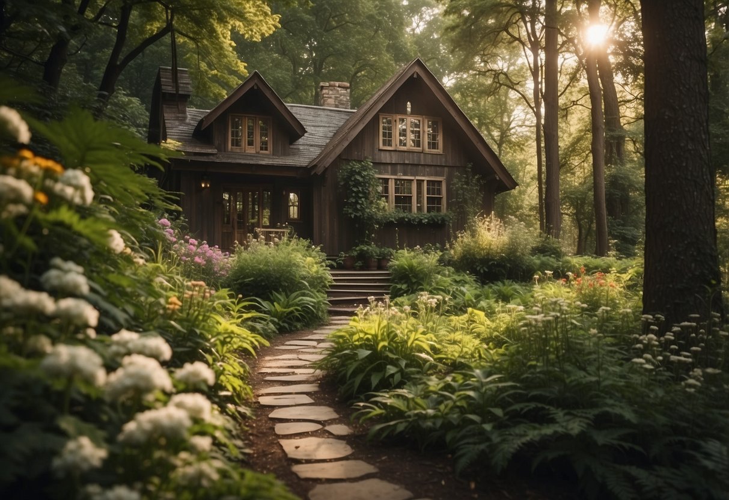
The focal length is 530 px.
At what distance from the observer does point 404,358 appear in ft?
16.4

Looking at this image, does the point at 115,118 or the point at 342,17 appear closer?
the point at 115,118

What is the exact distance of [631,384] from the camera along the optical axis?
11.3 feet

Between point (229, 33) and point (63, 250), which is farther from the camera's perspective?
point (229, 33)

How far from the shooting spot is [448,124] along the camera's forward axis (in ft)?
57.1

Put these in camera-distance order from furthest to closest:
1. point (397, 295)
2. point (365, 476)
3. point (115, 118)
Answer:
point (397, 295)
point (115, 118)
point (365, 476)

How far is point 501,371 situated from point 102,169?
301 centimetres

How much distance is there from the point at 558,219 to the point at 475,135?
3.70m

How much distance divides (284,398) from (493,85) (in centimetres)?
1851

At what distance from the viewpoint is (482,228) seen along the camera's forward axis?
45.1 ft

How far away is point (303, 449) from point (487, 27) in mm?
17403

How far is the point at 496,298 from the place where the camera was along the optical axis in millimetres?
9789

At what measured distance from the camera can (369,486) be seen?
305 cm

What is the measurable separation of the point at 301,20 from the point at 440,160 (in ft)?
51.2

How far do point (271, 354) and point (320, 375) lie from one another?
133cm

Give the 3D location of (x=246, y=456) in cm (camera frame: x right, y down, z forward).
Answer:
(-75, 131, 338)

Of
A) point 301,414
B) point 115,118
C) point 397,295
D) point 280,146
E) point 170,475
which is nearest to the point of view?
point 170,475

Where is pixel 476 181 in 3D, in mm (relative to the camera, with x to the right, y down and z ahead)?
(3684, -2248, 17547)

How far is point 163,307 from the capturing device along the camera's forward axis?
3.89 metres

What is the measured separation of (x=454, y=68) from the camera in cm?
2000

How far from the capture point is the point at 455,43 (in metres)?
18.1

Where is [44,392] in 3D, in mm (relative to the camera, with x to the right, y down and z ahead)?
(-1241, 553, 2062)

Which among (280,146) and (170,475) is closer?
(170,475)
